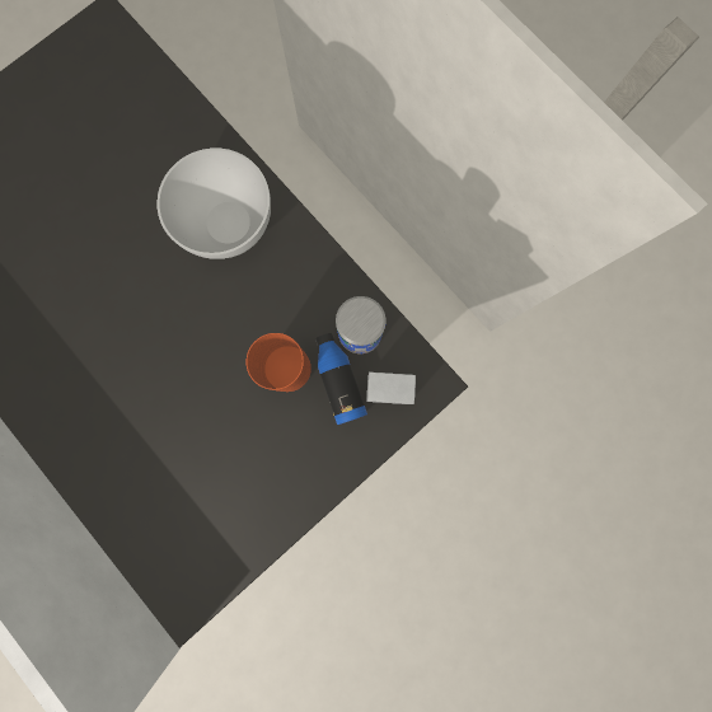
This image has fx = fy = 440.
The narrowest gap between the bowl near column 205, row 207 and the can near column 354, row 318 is 0.177 meters.
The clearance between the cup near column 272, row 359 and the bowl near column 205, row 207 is 0.149 meters.
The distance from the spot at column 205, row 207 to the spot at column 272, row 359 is 0.291 meters.
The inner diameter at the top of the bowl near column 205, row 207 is 0.169 meters.
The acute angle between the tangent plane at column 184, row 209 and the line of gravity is 37°.
